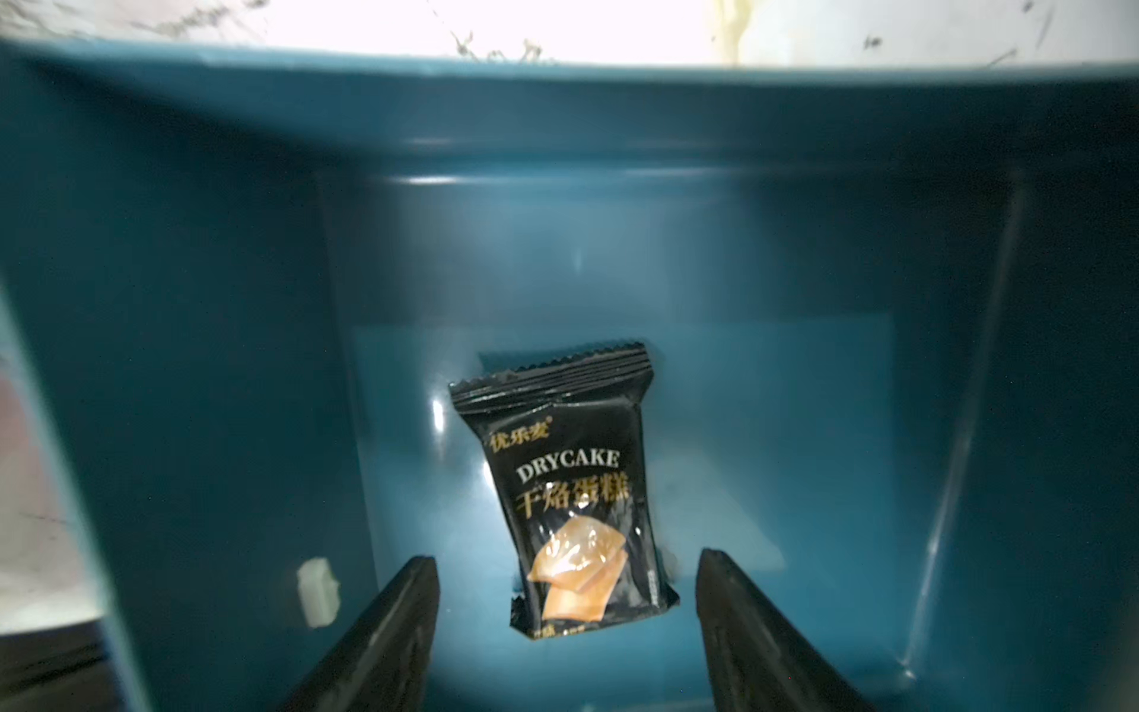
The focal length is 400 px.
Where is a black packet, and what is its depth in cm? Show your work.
Pixel: (551, 416)
Edge pixels: (547, 364), (605, 626)
Size in the image = sqrt((605 - 547)^2 + (626 - 364)^2) = 268 px
Physical size: about 7.5 cm
Depth = focal length * physical size / size in the image = 400 * 7.5 / 268 = 11.2 cm
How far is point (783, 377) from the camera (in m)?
0.124
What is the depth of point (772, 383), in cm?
12.4
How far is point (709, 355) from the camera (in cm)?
12.0
